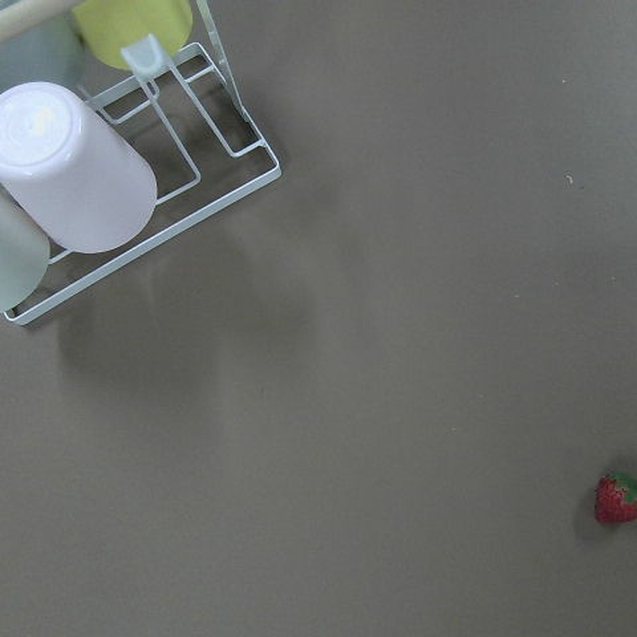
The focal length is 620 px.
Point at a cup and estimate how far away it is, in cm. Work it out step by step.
Pixel: (64, 165)
Endpoints: (24, 208), (107, 125)
Apparent size = √((107 - 24)² + (208 - 125)²) = 117 px
Real size ≈ 6.3 cm
Distance = focal length × real size / apparent size = 620 × 6.3 / 117 = 33.4 cm
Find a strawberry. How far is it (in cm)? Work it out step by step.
Pixel: (621, 496)
Endpoints: (621, 473), (621, 522)
Apparent size = 522 - 473 = 49 px
Real size ≈ 3.1 cm
Distance = focal length × real size / apparent size = 620 × 3.1 / 49 = 39.2 cm
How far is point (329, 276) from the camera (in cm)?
46.2
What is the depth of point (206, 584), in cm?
41.2
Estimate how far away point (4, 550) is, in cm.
41.7
